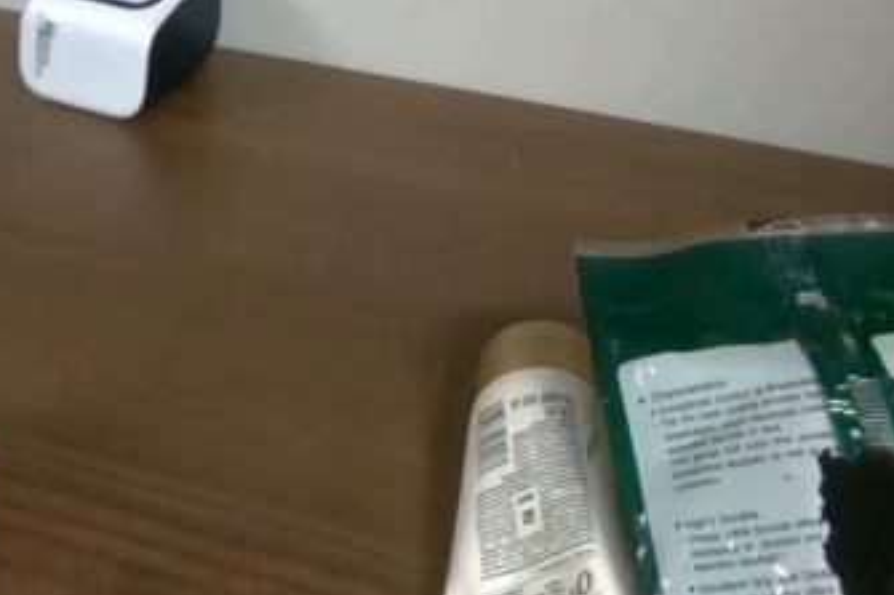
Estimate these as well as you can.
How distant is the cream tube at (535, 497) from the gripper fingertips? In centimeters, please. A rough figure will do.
I estimate 18 cm.
